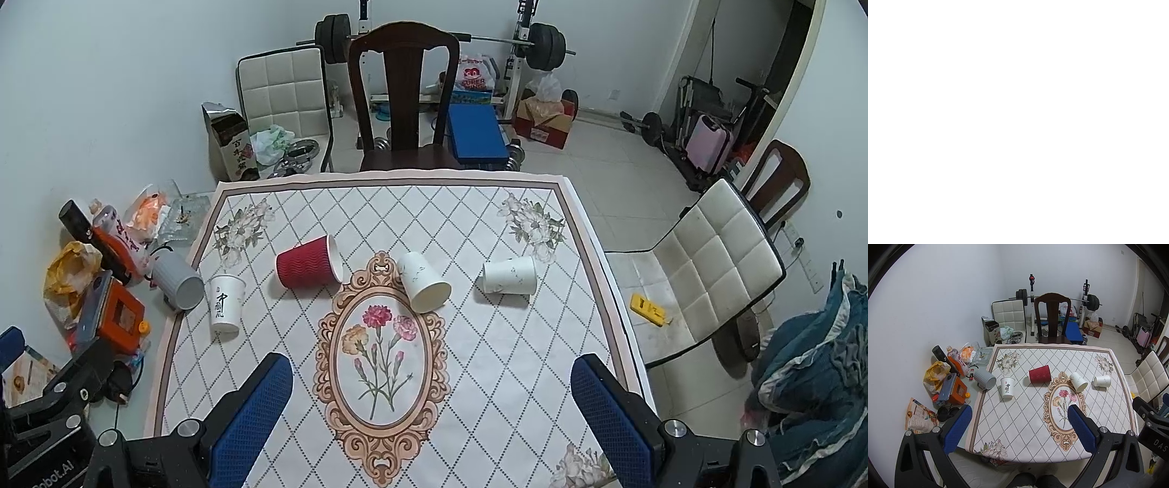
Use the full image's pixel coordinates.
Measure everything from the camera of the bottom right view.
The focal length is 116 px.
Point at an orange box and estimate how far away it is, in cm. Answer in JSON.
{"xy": [958, 391], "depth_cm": 52.5}
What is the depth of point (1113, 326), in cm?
200.9
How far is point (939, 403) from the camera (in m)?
0.521
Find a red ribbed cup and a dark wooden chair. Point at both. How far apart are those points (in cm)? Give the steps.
Red ribbed cup: pixel (1039, 374), depth ≈ 54.3 cm
Dark wooden chair: pixel (1051, 319), depth ≈ 118.1 cm
Difference in the image plane ≈ 66.4 cm
Depth difference = 118.1 - 54.3 = 63.8 cm
Total distance = sqrt(difference in the image plane^2 + depth difference^2) = sqrt(66.4^2 + 63.8^2) = 92.1 cm
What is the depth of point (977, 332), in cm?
103.1
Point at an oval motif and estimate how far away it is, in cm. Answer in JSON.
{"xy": [1064, 411], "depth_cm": 48.1}
